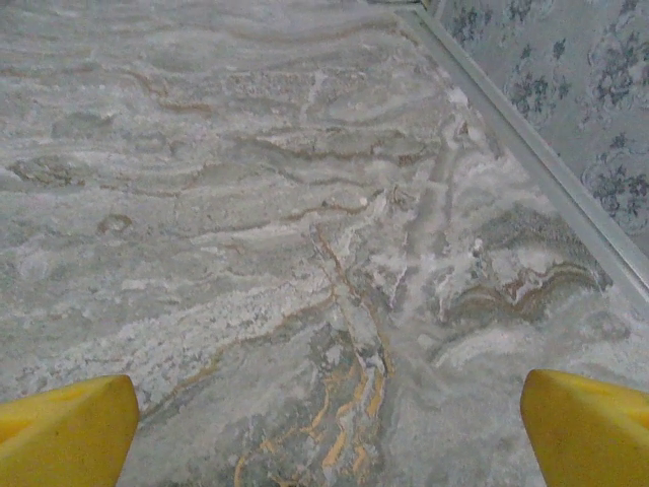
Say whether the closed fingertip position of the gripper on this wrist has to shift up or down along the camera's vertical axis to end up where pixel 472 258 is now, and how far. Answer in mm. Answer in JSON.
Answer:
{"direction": "up", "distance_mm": 28}

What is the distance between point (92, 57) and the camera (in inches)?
10.15

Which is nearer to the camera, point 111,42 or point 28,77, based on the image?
point 28,77

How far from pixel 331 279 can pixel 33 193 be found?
0.151 meters

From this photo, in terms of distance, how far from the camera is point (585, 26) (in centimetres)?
28.7

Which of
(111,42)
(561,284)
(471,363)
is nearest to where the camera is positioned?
(471,363)

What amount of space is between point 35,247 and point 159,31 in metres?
0.189

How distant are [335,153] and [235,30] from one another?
145mm

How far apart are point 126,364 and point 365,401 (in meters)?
0.093

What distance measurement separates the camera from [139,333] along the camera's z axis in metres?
0.159

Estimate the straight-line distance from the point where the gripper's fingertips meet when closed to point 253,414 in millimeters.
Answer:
66

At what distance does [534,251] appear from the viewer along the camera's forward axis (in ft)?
0.671

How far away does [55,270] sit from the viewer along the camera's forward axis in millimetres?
170

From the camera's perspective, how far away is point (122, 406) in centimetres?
8.8

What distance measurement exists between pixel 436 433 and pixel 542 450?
68 millimetres

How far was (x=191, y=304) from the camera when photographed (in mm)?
168

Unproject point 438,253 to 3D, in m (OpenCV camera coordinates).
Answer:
(0.056, 0.005, 0.197)

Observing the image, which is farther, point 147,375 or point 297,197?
point 297,197

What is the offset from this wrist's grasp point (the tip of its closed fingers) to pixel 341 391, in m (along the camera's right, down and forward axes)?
(0.005, 0.022, 0.061)

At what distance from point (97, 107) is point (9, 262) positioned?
0.108 metres

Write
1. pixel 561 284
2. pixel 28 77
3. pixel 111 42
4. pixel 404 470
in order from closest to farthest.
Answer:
pixel 404 470 → pixel 561 284 → pixel 28 77 → pixel 111 42

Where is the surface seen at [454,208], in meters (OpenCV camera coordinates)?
(0.070, -0.019, 0.216)

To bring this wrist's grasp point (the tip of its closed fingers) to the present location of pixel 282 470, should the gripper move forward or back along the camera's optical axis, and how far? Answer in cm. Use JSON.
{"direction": "forward", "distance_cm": 4.4}

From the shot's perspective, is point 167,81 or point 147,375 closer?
point 147,375

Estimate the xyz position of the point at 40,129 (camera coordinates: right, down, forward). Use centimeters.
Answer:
(-15.8, -6.3, 21.6)

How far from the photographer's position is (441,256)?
196mm

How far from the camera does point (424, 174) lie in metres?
0.228
